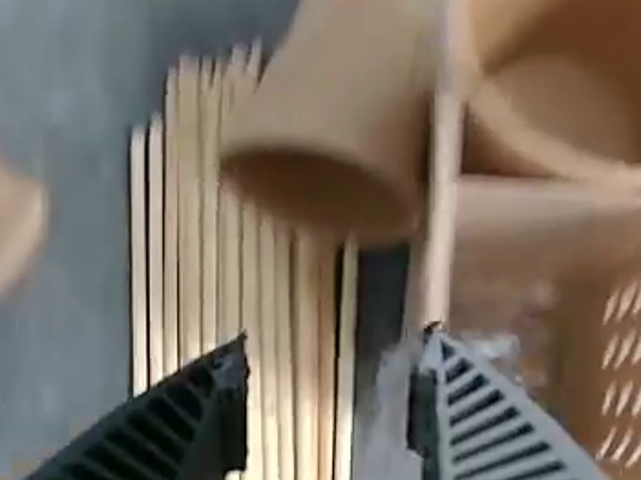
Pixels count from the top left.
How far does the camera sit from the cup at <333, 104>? Approx. 26.0 cm
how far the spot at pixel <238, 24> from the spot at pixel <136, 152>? Approx. 7.0 cm
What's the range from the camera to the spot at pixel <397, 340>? Approx. 31.6 cm
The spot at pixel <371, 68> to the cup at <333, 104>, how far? Approx. 2.0 cm
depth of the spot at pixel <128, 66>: Approx. 34.6 cm
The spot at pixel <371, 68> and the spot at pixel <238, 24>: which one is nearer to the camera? The spot at pixel <371, 68>
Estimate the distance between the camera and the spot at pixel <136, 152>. Approx. 33.6 cm
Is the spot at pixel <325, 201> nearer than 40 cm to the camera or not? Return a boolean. True
